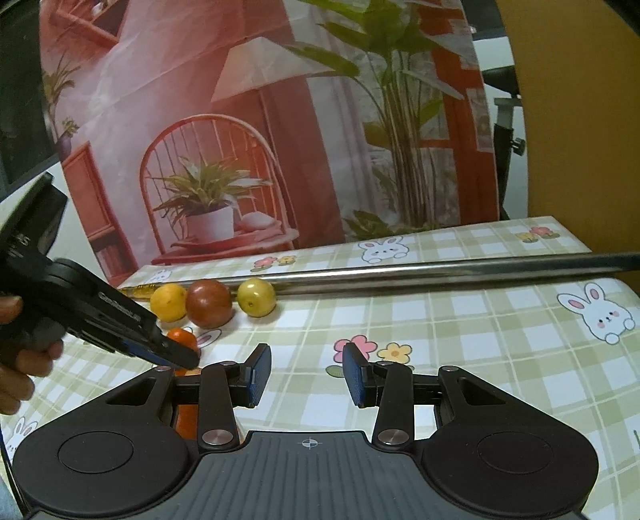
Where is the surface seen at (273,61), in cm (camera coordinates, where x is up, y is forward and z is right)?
(47.6, 52.3, -7.4)

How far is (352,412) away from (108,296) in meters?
0.195

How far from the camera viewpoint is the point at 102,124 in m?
0.633

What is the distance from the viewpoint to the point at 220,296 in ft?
1.148

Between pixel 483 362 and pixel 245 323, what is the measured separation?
0.272 m

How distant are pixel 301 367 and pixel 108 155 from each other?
0.838 meters

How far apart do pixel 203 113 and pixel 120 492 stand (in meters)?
0.747

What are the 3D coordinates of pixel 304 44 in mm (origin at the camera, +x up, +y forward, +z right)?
(505, 494, -6)

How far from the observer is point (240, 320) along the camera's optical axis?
1.223 ft

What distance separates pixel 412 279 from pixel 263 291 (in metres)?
0.173

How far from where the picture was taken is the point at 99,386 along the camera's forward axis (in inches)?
11.99

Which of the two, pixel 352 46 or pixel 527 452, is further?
pixel 352 46

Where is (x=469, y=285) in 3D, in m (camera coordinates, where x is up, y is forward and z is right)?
(-0.006, 0.307, 0.186)

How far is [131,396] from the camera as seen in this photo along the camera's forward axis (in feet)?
0.231

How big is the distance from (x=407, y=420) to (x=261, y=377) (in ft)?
0.231

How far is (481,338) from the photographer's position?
0.238m

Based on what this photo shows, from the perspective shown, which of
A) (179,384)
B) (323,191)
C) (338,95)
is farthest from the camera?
(323,191)

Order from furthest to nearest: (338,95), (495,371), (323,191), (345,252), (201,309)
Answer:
(323,191) → (338,95) → (345,252) → (201,309) → (495,371)

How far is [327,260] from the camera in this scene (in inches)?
18.21

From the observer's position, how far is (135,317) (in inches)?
7.08

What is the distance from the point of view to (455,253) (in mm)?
380

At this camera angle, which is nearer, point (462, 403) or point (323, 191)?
point (462, 403)
